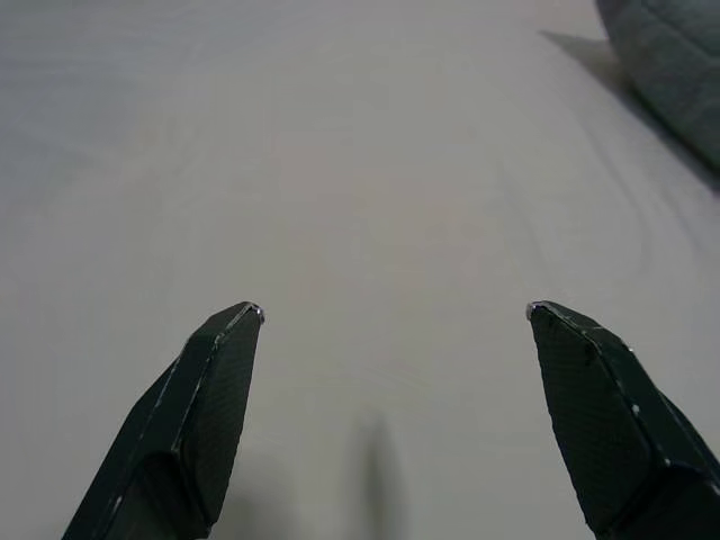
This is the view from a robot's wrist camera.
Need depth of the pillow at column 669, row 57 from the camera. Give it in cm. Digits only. 40.8
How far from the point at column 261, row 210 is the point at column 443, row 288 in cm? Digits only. 15.3
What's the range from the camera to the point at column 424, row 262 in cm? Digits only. 31.3
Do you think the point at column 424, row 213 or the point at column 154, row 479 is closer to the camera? point at column 154, row 479
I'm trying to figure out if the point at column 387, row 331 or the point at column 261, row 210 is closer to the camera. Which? point at column 387, row 331
